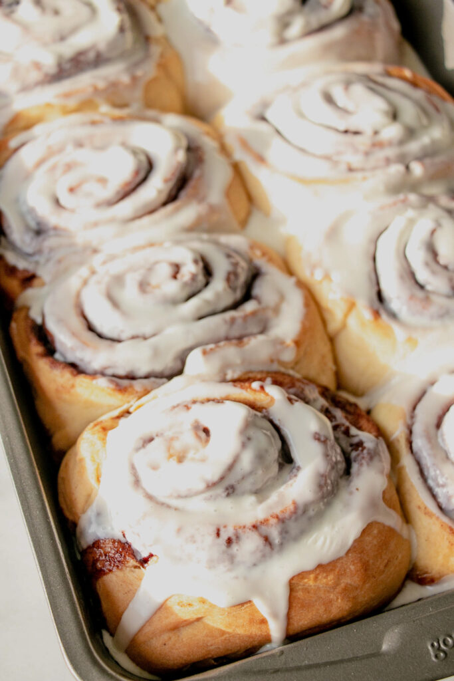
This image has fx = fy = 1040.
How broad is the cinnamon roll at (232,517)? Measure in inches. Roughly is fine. 4 inches
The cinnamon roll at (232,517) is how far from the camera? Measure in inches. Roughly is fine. 12 inches
